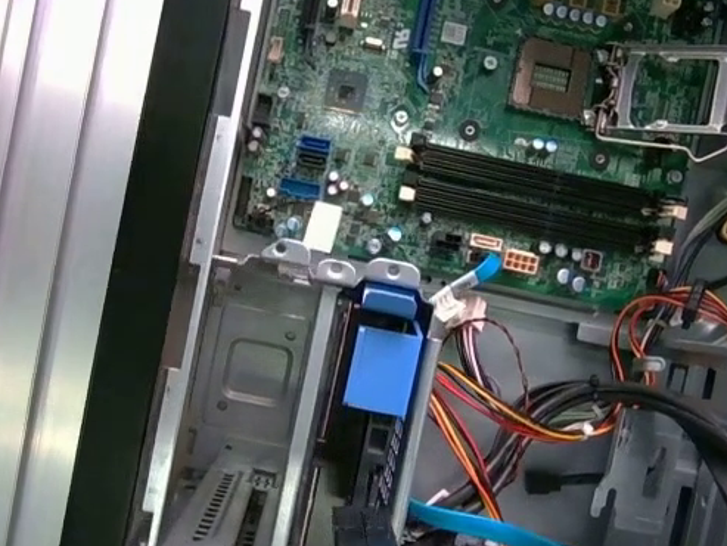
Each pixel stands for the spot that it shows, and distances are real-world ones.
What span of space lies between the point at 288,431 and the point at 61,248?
17.2 centimetres

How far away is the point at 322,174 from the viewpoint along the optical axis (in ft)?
1.071

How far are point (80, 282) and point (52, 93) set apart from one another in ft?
0.367

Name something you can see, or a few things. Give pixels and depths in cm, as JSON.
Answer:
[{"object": "drive cage", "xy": [244, 377], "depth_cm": 33.5}, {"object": "disk", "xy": [382, 372], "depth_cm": 18.6}]

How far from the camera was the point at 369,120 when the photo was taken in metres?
0.331

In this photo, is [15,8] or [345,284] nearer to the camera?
[345,284]

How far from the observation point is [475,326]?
1.064 feet

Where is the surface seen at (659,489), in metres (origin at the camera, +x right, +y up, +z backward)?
(0.148, -0.108, -0.293)

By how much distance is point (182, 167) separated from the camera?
0.168 meters

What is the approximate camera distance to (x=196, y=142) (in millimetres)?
168

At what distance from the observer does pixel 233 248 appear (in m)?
0.330

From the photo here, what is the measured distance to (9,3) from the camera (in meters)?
0.335

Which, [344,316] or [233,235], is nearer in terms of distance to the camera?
[344,316]

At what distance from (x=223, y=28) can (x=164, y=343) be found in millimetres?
93

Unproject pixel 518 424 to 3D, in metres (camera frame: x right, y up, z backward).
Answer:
(0.072, -0.071, -0.273)

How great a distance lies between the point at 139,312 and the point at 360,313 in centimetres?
6.8

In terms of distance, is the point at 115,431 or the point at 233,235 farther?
the point at 233,235

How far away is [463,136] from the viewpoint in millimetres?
334
